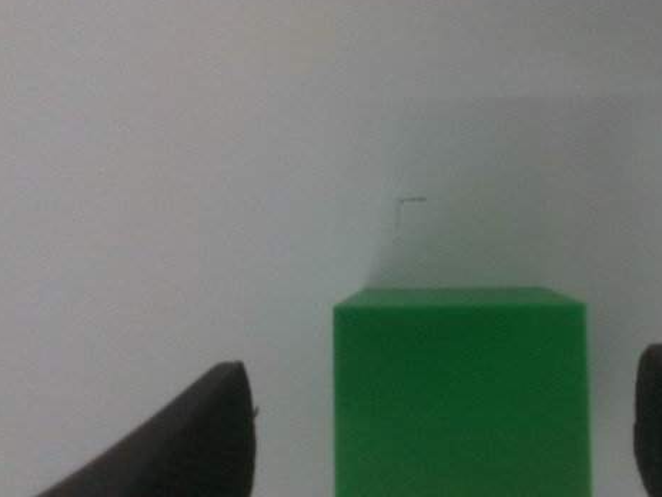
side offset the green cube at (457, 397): right by 0.1 inches
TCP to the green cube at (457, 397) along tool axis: 0.6 inches
